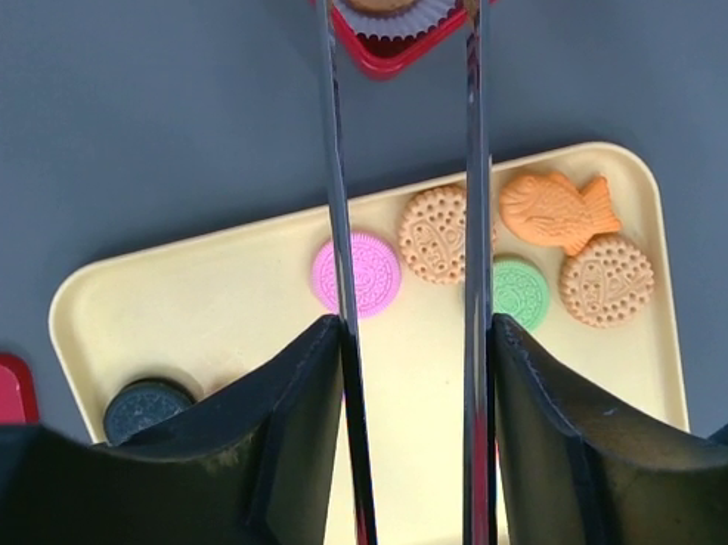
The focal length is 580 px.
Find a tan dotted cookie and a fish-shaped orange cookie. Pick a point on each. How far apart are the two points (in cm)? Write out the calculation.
Tan dotted cookie: pixel (606, 284), depth ≈ 29.5 cm
Fish-shaped orange cookie: pixel (544, 208), depth ≈ 27.9 cm
Gap across the image ≈ 5.2 cm
Depth gap = 29.5 - 27.9 = 1.6 cm
Distance = √(gap across the image² + depth gap²) = √(5.2² + 1.6²) = 5.4 cm
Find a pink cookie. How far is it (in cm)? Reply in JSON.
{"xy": [377, 268], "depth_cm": 29.2}
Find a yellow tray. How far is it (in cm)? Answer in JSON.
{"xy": [200, 309], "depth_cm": 29.6}
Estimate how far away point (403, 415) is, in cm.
31.7
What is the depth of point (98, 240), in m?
0.286
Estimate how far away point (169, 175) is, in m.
0.281
